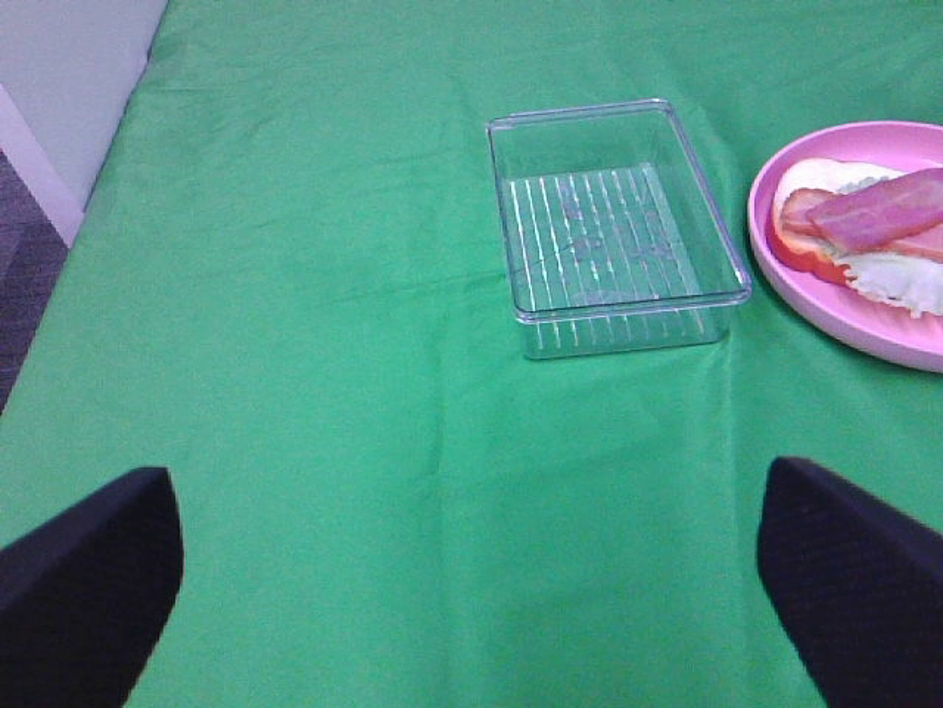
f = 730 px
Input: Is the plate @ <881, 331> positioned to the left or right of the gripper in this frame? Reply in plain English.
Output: Aligning the TCP with the plate requires a shift to the right.
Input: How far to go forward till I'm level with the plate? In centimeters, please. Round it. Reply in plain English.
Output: Along the gripper's pointing direction, the plate lies ahead of the fingertips by 29 cm.
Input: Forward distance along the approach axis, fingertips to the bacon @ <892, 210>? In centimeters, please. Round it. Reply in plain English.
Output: The fingertips would draw level with the bacon @ <892, 210> after a forward move of 33 cm.
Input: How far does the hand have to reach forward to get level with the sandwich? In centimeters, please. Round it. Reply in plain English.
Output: The sandwich lies ahead of the gripper tips, along the gripper axis, by 33 cm.
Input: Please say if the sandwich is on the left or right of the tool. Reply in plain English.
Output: The sandwich is positioned to the gripper's right.
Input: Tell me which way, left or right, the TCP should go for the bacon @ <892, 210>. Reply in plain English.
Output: From the hand's current position, the bacon @ <892, 210> is to the right.
